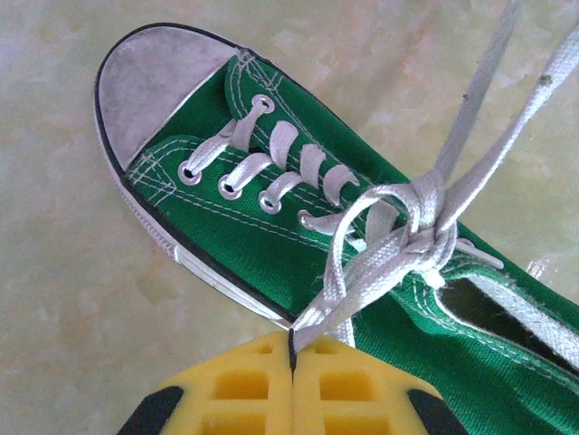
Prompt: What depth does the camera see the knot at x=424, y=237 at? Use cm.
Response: 8.6 cm.

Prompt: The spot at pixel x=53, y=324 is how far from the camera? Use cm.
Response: 15.6 cm.

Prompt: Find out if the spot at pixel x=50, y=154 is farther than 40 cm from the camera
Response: No.

